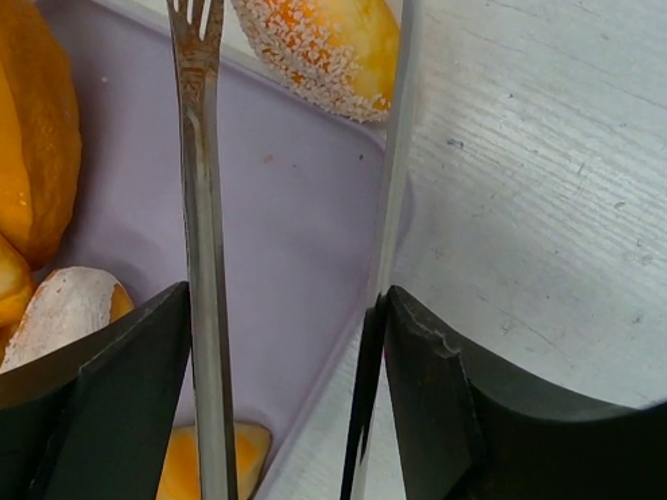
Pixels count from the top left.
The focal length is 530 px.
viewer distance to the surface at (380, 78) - 176 mm.
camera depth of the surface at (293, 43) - 172 mm.
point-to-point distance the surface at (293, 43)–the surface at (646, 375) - 179 mm.
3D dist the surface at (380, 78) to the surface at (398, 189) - 55 mm.
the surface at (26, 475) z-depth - 61 mm.
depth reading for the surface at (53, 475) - 68 mm.
